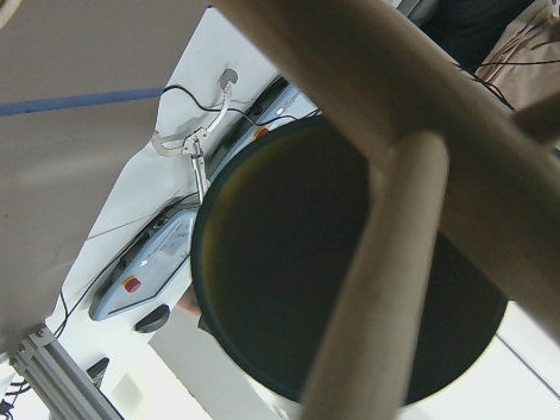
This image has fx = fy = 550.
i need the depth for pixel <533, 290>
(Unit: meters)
0.095 meters
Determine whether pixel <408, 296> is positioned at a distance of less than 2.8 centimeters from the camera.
No
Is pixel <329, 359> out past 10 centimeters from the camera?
No
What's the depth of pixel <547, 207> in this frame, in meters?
0.091 meters
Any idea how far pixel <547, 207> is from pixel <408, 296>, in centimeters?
4.0 centimeters
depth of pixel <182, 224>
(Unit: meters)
1.028 meters
